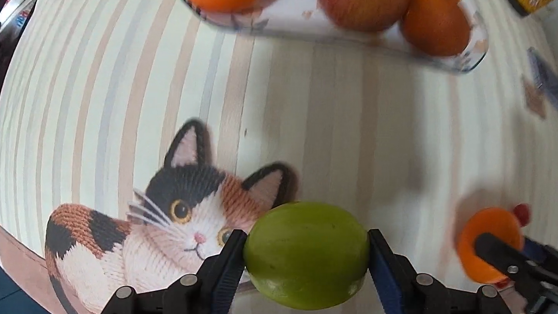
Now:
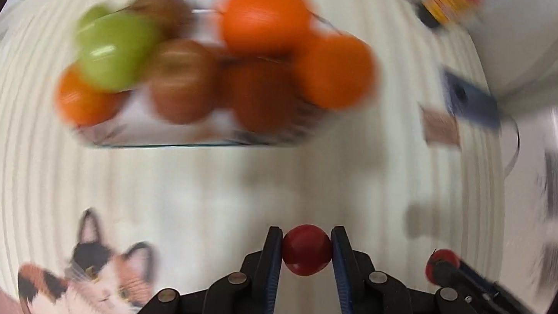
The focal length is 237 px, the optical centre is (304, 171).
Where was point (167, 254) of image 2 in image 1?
[312, 181]
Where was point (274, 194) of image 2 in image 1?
[432, 124]
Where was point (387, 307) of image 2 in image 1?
on the gripper
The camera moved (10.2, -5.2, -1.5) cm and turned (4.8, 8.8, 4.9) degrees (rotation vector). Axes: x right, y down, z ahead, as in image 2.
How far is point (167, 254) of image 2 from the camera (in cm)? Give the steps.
Same point in image 1: (312, 181)
Lens distortion: too large to triangulate
Estimated depth ≈ 17.3 cm
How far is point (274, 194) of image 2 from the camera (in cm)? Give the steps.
Same point in image 1: (432, 124)
Lens distortion: too large to triangulate
Estimated depth ≈ 20.5 cm
